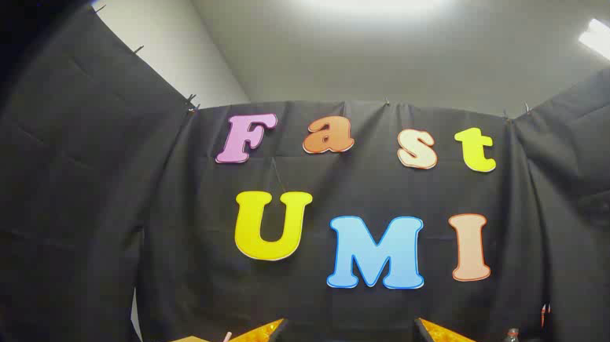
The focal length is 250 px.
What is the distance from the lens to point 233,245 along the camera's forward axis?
2.929 feet

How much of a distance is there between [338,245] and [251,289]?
365 millimetres

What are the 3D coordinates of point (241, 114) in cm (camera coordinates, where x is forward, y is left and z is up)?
(128.6, 34.2, 34.8)

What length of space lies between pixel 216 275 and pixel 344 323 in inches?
20.07

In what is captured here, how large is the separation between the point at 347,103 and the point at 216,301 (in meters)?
1.152

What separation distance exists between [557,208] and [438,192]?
497mm

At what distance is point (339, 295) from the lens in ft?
2.363

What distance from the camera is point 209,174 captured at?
110.2 centimetres

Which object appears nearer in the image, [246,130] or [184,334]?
[184,334]

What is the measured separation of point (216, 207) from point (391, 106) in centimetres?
94.2

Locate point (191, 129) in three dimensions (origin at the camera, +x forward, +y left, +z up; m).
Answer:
(1.266, 0.625, 0.286)

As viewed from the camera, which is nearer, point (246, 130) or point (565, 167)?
point (565, 167)

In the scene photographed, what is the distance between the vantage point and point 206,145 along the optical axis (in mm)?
1200

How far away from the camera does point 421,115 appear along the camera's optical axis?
1.082 metres

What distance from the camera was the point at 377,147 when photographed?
1010mm

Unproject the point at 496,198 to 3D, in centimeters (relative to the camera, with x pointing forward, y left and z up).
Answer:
(76.7, -72.6, -8.7)

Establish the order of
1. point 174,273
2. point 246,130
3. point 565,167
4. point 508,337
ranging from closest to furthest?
1. point 508,337
2. point 565,167
3. point 174,273
4. point 246,130

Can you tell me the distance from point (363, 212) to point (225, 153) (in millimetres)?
701

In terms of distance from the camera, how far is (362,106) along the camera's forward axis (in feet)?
3.844

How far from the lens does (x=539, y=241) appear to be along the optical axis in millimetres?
580

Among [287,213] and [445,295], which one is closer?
[445,295]

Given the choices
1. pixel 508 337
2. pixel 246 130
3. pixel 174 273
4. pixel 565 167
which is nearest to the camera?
pixel 508 337

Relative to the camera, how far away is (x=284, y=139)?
1135 mm
